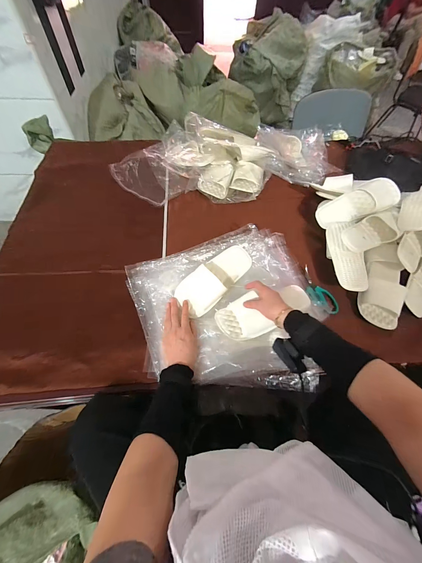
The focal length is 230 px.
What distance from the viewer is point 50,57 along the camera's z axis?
1.080m

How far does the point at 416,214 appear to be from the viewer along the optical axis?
0.625 meters

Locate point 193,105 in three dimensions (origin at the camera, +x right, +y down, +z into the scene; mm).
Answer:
(-106, -1041, 1351)

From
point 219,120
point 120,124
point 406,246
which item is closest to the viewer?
point 406,246

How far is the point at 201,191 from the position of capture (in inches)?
31.30

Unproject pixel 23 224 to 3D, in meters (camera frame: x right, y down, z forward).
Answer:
(-0.570, -0.174, 0.690)

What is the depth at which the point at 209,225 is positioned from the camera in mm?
756

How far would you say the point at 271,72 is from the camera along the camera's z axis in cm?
206.7

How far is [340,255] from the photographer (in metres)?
0.638

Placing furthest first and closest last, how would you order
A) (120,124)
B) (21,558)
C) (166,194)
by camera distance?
(120,124), (166,194), (21,558)

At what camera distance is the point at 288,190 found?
32.77 inches

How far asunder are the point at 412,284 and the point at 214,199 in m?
0.630

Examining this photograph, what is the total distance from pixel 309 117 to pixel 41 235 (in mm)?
1625

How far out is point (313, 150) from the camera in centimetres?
96.9

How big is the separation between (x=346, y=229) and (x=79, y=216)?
81.4cm

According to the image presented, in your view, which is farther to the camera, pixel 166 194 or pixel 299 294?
pixel 166 194

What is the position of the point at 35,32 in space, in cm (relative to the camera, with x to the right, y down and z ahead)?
(-75.1, -106.3, 97.4)

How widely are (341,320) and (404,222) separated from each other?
0.339 m

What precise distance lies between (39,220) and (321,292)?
83.1 centimetres

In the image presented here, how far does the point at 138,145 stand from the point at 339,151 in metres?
0.915

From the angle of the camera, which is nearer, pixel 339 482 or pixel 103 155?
pixel 339 482

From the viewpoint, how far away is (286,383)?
0.521m

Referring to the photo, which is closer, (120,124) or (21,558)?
(21,558)
